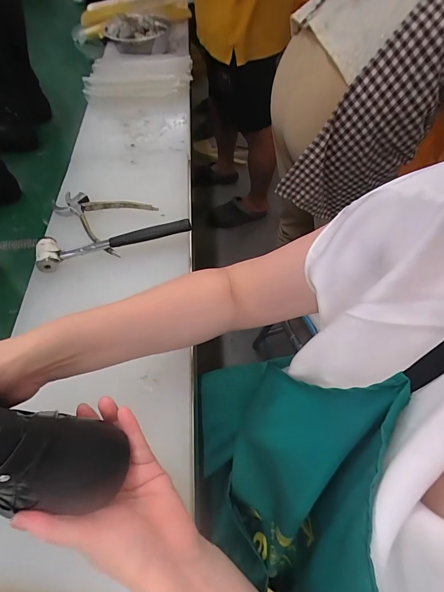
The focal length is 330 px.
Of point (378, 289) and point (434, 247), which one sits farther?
point (378, 289)

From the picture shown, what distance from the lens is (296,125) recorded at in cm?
98.3

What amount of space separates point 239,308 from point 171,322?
76mm

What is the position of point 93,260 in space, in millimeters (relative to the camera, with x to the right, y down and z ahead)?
(-200, -55, 521)

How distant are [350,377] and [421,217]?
13.7 centimetres

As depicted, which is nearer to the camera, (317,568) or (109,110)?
(317,568)

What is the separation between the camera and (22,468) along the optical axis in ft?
0.64

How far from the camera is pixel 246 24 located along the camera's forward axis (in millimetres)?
858

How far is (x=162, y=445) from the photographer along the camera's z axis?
38.7 centimetres

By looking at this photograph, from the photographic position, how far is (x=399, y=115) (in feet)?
1.99

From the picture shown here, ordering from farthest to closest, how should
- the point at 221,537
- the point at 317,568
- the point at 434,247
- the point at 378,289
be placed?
the point at 221,537, the point at 317,568, the point at 378,289, the point at 434,247

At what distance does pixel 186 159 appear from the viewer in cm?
69.2

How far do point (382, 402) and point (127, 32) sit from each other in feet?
3.47

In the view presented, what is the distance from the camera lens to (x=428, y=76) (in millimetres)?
564

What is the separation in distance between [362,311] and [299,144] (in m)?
0.98

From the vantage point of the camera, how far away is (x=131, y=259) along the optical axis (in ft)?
1.75

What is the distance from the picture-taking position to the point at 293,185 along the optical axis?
2.370 feet

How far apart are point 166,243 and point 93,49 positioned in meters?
1.04

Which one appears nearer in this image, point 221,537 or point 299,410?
point 299,410

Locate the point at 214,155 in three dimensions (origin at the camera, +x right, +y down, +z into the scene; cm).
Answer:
(-3.8, -75.9, 180.5)

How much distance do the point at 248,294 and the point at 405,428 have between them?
7.60 inches

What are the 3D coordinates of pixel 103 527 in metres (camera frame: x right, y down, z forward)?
(-0.080, 0.156, 0.225)

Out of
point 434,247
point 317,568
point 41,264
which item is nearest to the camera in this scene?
point 434,247
